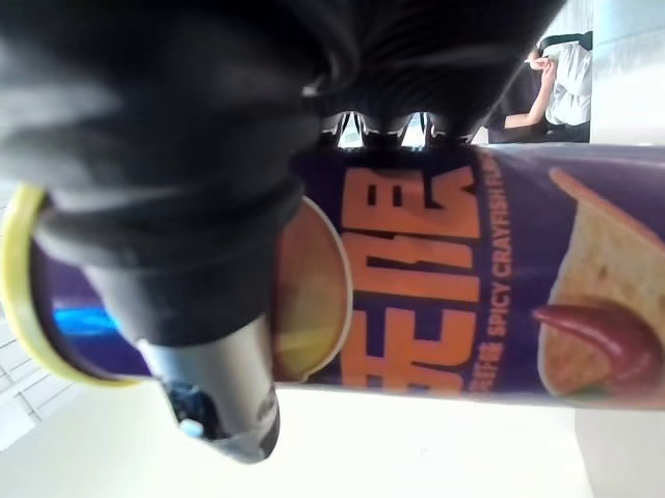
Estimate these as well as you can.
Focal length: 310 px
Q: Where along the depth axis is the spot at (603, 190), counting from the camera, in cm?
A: 7.9 centimetres
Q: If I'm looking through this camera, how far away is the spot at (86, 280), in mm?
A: 82 millimetres
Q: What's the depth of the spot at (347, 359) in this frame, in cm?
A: 8.5 centimetres
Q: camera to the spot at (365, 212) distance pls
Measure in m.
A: 0.083 metres
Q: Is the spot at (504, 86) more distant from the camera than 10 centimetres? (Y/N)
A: N
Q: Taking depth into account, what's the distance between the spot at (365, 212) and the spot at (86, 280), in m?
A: 0.075 metres
